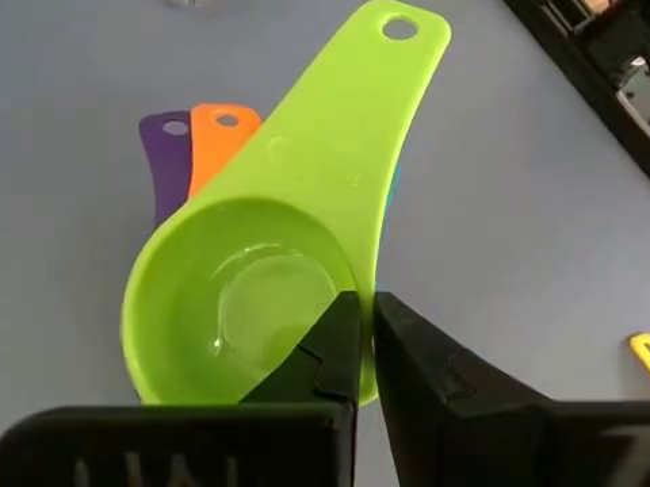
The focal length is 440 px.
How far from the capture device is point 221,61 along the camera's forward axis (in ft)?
0.828

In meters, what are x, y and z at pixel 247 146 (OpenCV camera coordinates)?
(-0.021, -0.026, 0.121)

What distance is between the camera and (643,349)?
29.5 cm

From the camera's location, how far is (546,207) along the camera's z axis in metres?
0.315

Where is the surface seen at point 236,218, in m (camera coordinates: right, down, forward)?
(-0.024, -0.007, 0.122)

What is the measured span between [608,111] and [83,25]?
1.328 feet

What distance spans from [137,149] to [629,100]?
40.0 cm

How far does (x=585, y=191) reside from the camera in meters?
0.340

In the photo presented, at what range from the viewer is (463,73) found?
0.332m

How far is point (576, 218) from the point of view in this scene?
325 millimetres

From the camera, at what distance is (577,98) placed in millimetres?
382

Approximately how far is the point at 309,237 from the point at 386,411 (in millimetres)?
52

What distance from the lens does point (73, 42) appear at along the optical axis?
222mm

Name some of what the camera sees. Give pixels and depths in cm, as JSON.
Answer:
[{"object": "orange handle", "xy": [224, 142], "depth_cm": 16.7}, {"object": "purple handle", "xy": [167, 153], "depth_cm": 17.1}, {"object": "green cup", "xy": [247, 310], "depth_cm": 13.0}]

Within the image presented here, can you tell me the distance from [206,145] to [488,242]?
19.3 centimetres

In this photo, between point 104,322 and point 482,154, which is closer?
point 104,322

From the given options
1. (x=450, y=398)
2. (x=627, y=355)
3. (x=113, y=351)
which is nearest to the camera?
(x=450, y=398)

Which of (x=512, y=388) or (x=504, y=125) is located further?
(x=504, y=125)
